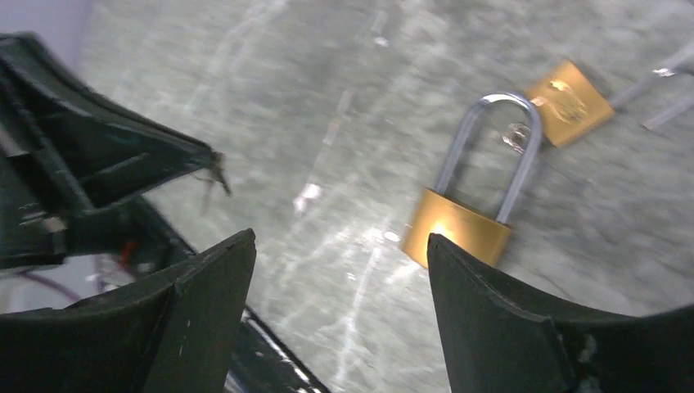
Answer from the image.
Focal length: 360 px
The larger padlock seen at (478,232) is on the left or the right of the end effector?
Pretty sure it's right.

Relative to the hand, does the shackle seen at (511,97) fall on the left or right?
Easy: right.

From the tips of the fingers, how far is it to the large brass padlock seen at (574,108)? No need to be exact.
Around 0.14 metres to the large brass padlock seen at (574,108).

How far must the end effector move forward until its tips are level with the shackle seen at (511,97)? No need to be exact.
Roughly 0.10 metres.

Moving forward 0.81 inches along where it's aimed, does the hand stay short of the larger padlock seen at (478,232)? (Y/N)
Y

